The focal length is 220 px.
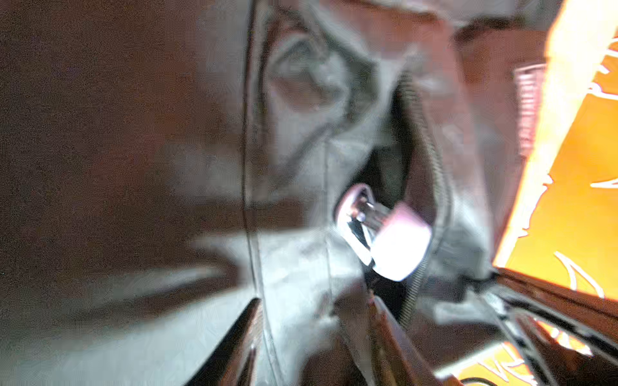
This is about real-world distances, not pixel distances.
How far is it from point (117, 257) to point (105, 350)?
3.6 cm

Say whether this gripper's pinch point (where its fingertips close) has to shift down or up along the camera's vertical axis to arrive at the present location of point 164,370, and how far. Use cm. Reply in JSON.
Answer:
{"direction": "down", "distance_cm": 2.6}

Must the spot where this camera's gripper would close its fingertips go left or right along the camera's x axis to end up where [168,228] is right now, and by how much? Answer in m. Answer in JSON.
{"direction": "left", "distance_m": 0.057}

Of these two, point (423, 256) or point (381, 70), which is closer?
point (381, 70)

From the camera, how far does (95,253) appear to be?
77 mm

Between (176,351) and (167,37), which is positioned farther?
(176,351)

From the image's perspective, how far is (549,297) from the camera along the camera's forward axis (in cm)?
12.0

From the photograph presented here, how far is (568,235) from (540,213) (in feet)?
0.21

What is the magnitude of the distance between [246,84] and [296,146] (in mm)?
31

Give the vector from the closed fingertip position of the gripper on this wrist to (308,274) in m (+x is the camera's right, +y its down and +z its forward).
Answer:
(-0.001, -0.004, 0.030)

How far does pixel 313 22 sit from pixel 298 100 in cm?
2.6

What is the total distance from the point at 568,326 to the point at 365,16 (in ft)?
0.56

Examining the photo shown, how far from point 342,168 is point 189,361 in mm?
114

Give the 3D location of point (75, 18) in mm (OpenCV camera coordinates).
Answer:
(-64, -43, 59)

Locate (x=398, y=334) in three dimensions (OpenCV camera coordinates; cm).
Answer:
(2.9, 4.5, 7.1)

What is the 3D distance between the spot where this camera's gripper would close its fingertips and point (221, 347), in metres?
0.04

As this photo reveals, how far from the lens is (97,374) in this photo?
8.5 cm

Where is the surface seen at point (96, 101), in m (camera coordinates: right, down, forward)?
(-0.066, -0.024, 0.066)

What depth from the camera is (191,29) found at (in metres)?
0.07

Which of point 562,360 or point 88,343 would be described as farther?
point 562,360

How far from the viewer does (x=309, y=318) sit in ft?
0.43

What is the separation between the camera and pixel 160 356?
0.10 meters

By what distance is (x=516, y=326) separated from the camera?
0.415 ft

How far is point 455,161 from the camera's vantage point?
99 millimetres

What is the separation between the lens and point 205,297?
101mm
